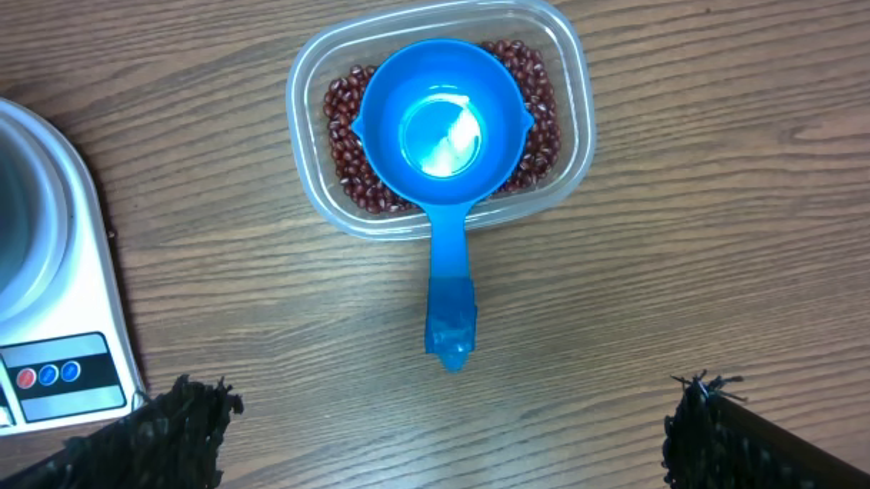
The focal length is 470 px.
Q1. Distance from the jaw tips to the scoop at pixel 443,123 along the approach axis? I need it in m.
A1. 0.208 m

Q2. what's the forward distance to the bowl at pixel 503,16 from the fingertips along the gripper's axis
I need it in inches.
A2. 7.8 in

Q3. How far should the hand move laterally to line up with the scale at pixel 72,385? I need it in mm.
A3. left 251 mm

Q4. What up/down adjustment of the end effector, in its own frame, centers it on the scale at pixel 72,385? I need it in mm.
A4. down 139 mm

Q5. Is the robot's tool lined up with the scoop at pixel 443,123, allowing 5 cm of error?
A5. yes

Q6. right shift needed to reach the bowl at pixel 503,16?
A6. yes

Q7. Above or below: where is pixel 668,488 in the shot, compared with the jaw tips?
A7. below

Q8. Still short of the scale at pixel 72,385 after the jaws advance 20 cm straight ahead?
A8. no

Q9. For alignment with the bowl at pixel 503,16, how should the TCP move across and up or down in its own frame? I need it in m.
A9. right 0.025 m / up 0.078 m

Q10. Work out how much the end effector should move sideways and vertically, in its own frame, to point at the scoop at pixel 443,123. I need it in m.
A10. left 0.007 m / up 0.021 m

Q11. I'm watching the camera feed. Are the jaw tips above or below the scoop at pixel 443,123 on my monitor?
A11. below

